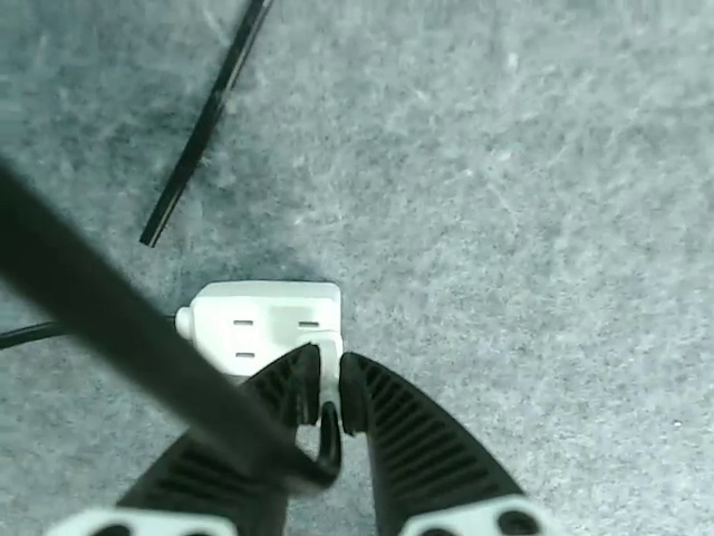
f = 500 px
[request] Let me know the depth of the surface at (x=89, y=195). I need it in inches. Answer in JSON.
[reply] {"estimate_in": 6.7}
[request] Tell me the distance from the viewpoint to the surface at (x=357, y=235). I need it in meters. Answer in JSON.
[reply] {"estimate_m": 0.172}
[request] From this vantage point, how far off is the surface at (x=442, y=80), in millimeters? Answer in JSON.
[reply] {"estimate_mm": 157}
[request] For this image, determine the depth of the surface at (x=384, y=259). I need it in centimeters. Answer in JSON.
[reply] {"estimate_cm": 17.5}
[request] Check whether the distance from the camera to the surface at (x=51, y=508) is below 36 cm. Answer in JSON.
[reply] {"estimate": true}
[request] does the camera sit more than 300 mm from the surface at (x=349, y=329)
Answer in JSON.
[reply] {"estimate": false}
